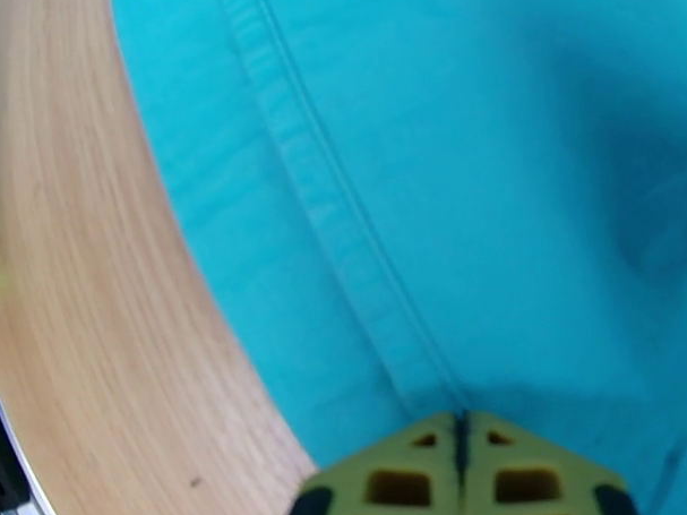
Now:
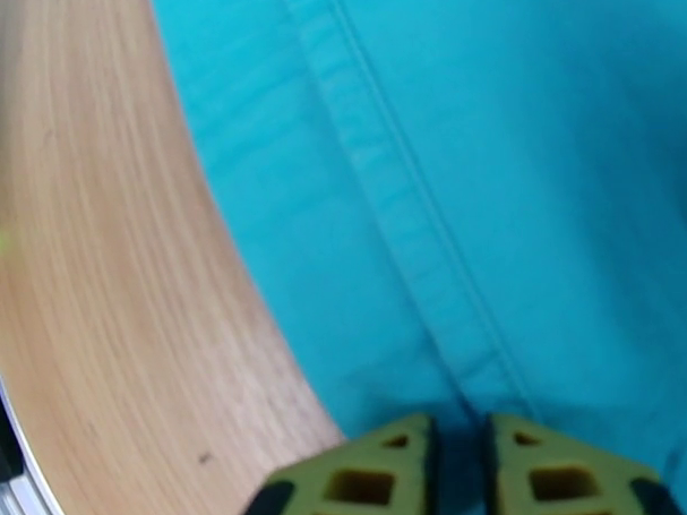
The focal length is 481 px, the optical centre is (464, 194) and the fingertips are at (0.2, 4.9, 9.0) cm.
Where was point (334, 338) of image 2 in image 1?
[301, 375]
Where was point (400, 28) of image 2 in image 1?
[349, 90]
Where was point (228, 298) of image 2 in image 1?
[207, 340]
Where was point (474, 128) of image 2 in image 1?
[418, 182]
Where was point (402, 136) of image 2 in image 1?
[353, 194]
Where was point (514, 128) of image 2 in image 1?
[455, 179]
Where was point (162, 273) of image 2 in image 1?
[148, 318]
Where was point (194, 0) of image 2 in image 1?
[162, 62]
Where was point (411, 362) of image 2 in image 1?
[369, 394]
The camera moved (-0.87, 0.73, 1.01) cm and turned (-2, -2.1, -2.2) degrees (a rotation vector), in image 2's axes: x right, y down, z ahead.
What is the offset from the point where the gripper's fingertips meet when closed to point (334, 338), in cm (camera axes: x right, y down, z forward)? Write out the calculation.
Match in image 1: (301, 375)
Lens distortion: too large to triangulate
Depth by eye ≈ 9.5 cm
Right of the camera ≈ -2.8 cm
Down from the camera ≈ 3.1 cm
From the fingertips = (right, down, depth) - fingertips = (-2.8, 3.1, 9.5) - (0.2, 4.9, 9.0) = (-3.0, -1.8, 0.5) cm
Between the fingers? maybe
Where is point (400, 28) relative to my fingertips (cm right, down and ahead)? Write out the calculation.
Match in image 1: (349, 90)
Lens distortion: too large to triangulate
Depth by eye ≈ 10.6 cm
Right of the camera ≈ -1.5 cm
Down from the camera ≈ -3.8 cm
From the fingertips = (right, down, depth) - fingertips = (-1.5, -3.8, 10.6) - (0.2, 4.9, 9.0) = (-1.7, -8.7, 1.6) cm
Between the fingers? no
